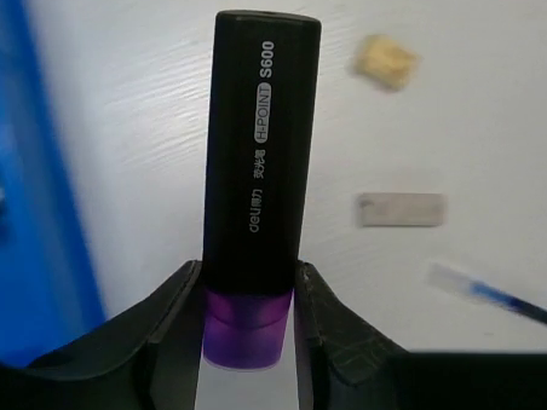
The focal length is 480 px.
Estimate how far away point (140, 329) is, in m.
0.090
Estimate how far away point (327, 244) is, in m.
0.316
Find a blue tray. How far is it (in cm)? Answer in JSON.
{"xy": [3, 287], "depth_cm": 29.8}
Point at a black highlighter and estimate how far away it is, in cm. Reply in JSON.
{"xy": [266, 51], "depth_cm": 11.3}
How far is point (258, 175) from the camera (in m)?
0.123
